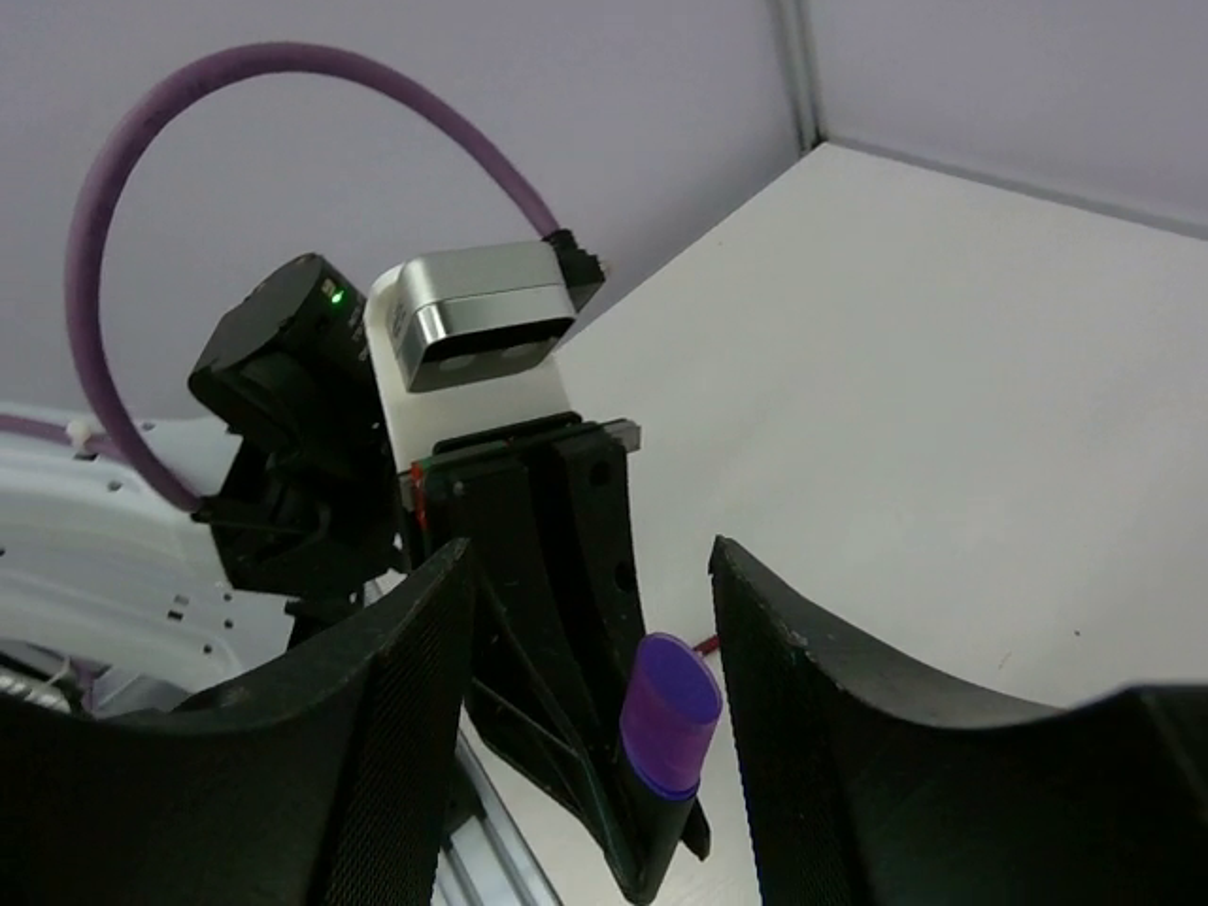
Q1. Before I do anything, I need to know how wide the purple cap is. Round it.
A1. Approximately 2 cm.

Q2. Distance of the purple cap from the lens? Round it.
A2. I'd estimate 17 cm.

